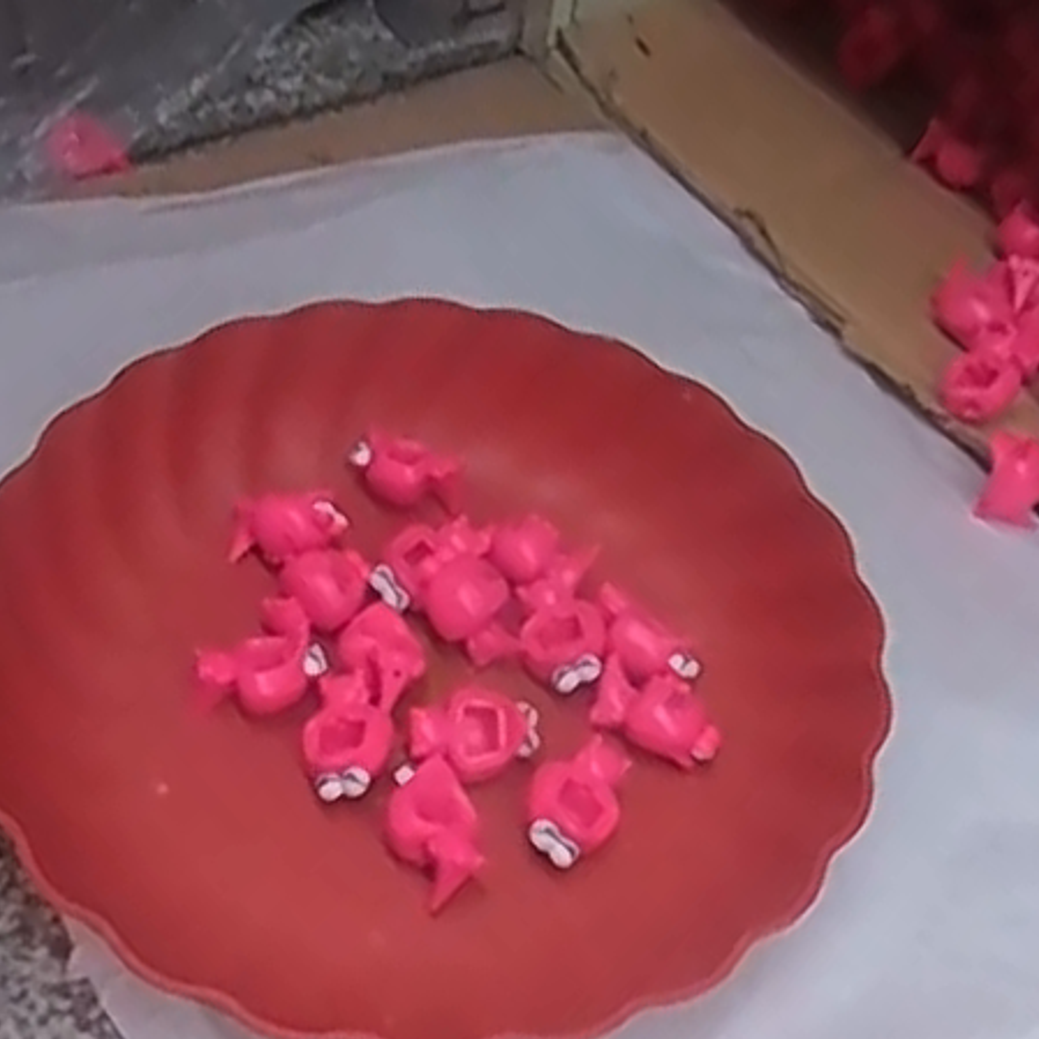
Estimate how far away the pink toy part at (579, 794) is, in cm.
39.7
